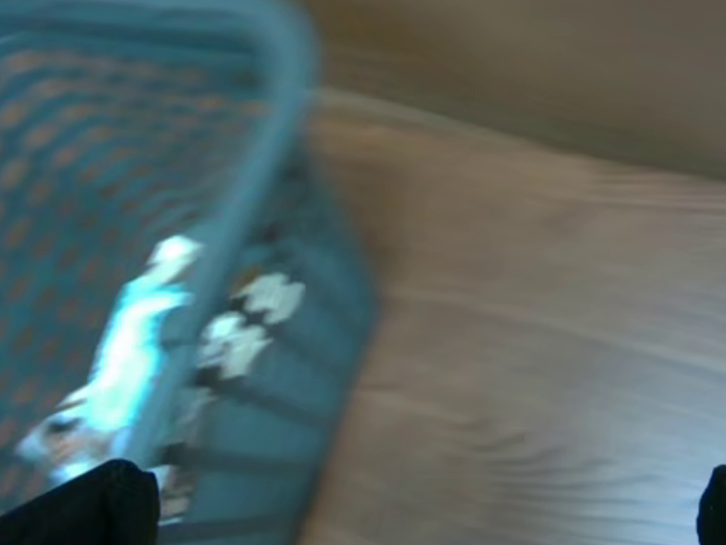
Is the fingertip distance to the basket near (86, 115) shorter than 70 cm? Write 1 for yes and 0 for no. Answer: 1
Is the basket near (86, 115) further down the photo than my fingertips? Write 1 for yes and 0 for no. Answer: 0
